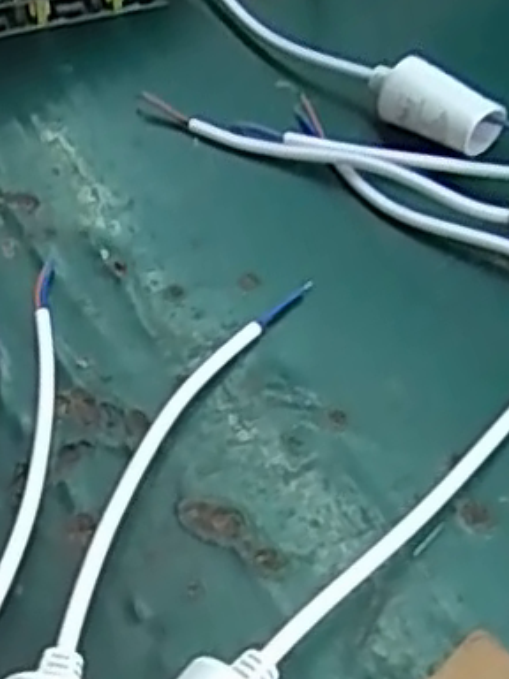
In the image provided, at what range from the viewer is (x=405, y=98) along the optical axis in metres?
0.41

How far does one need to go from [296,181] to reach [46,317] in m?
0.11

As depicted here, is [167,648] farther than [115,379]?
No

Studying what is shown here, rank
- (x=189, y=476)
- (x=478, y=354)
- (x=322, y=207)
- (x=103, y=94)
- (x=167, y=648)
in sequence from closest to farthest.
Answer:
1. (x=167, y=648)
2. (x=189, y=476)
3. (x=478, y=354)
4. (x=322, y=207)
5. (x=103, y=94)

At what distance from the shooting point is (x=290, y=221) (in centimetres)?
39.7

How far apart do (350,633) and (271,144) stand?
0.661ft

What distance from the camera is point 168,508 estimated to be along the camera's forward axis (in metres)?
0.32

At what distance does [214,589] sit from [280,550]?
0.075 feet

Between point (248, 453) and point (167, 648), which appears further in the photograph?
point (248, 453)

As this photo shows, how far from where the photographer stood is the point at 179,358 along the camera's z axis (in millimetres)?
355

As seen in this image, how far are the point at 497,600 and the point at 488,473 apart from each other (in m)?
0.04

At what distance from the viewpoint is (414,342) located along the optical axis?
0.36m

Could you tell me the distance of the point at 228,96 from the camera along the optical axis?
18.00 inches

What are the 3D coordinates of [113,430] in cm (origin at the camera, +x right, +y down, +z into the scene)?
(-4.5, 2.9, 33.5)

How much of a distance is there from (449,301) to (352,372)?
49 millimetres

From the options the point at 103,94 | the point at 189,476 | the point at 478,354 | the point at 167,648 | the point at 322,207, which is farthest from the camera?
the point at 103,94

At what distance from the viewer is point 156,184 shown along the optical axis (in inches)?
16.17

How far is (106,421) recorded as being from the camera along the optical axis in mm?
337

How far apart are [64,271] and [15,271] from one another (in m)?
0.02

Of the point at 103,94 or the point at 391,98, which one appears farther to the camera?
the point at 103,94

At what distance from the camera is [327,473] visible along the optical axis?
0.33 m

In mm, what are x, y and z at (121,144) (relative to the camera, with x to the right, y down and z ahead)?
(-54, -79, 426)

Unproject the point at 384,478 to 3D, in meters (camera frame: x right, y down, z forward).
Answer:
(0.039, 0.042, 0.324)
